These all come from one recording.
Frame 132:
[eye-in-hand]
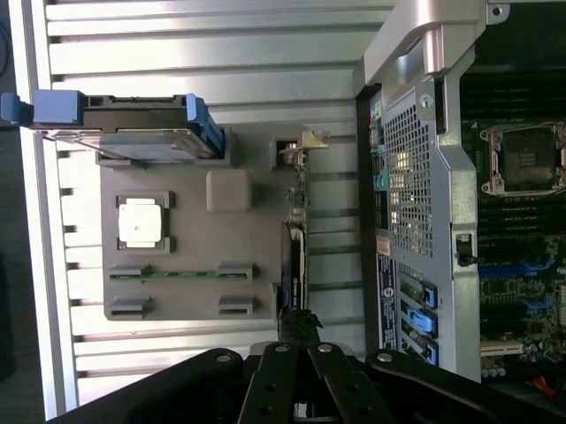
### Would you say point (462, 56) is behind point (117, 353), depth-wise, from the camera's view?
no

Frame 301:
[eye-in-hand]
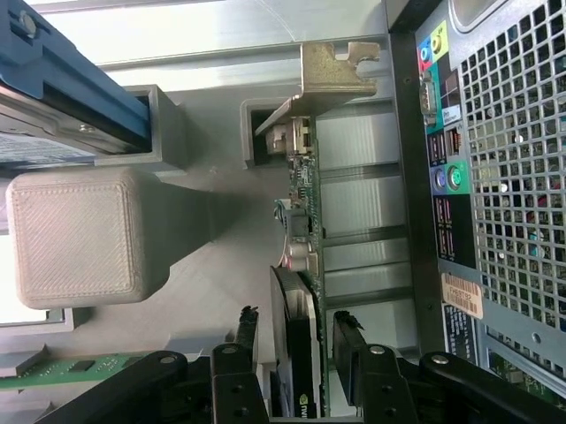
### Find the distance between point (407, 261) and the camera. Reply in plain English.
22.0 cm or so.

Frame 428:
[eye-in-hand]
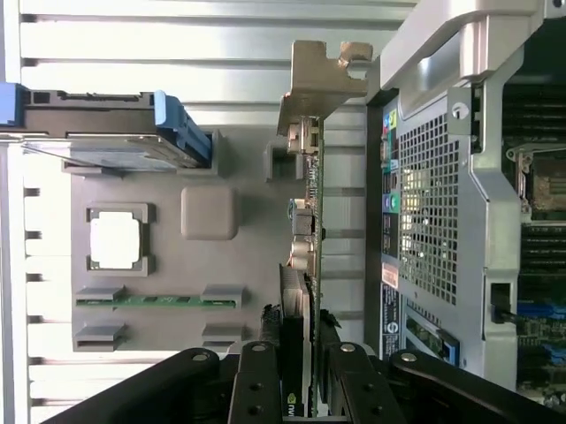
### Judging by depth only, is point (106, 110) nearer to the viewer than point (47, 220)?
yes

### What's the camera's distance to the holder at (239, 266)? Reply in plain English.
The holder at (239, 266) sits about 32.6 cm away.

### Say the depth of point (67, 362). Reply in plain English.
Estimated at 32.9 cm.

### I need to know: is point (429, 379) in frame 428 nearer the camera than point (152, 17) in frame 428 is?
yes

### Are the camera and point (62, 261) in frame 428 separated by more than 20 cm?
yes

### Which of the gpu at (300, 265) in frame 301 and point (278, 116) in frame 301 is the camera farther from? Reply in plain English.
It would be the gpu at (300, 265) in frame 301.

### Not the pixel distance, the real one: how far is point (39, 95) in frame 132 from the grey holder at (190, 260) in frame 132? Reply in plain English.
That's roughly 20.7 cm.

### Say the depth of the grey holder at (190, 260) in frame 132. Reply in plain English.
It's about 37.0 cm away.

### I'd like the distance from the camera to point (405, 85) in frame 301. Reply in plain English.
I'd estimate 20.0 cm.

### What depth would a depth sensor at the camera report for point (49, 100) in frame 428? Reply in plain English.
That's 16.9 cm.

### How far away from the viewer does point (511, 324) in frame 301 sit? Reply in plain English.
Its depth is about 14.6 cm.

